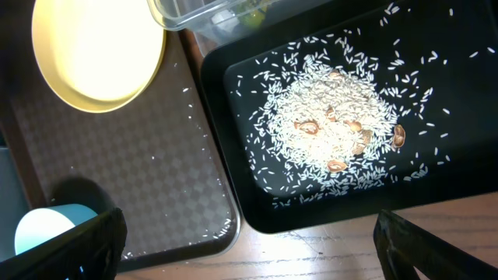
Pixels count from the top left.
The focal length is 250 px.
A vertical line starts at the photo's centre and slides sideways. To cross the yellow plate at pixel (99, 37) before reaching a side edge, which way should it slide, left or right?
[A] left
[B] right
[A] left
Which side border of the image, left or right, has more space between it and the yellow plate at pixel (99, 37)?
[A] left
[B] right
[B] right
